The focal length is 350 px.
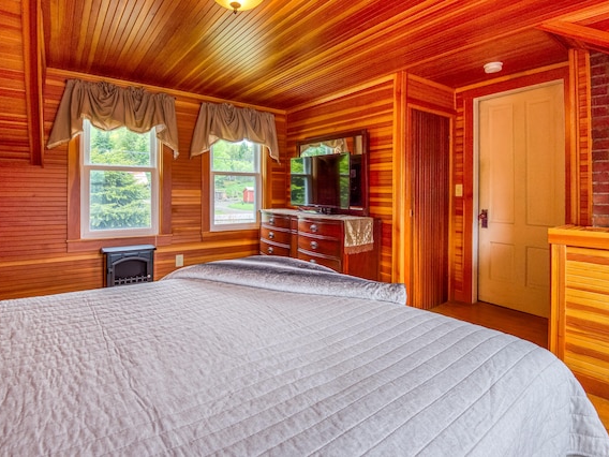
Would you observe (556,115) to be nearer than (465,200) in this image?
Yes

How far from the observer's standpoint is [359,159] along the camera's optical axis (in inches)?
145

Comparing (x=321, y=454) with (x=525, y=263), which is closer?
(x=321, y=454)

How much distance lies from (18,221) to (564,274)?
14.6 ft

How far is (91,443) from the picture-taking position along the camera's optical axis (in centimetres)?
62

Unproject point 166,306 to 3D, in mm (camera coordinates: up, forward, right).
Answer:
(-298, 1364, -530)

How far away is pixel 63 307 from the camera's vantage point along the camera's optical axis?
4.39 feet

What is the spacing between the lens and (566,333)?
7.16 feet

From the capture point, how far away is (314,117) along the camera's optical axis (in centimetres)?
444

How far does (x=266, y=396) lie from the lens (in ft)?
2.50

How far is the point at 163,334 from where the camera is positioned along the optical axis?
109cm

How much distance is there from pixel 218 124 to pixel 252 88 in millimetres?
621

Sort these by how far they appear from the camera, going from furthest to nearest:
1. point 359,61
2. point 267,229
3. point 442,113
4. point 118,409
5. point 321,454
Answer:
1. point 267,229
2. point 442,113
3. point 359,61
4. point 118,409
5. point 321,454

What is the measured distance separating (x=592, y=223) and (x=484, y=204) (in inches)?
54.7

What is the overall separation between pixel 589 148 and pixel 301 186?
110 inches

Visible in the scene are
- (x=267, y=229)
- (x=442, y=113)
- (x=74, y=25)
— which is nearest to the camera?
(x=74, y=25)

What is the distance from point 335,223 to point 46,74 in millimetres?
3025

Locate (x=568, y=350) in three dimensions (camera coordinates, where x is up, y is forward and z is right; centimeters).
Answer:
(-76, 218, 165)

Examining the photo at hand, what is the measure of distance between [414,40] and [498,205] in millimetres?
1954

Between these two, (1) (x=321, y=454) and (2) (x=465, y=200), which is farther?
(2) (x=465, y=200)

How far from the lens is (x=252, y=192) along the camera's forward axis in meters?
4.73

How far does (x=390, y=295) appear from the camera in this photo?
1417mm

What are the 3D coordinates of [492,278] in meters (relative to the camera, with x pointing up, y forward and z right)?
(-0.53, 3.75, 2.02)
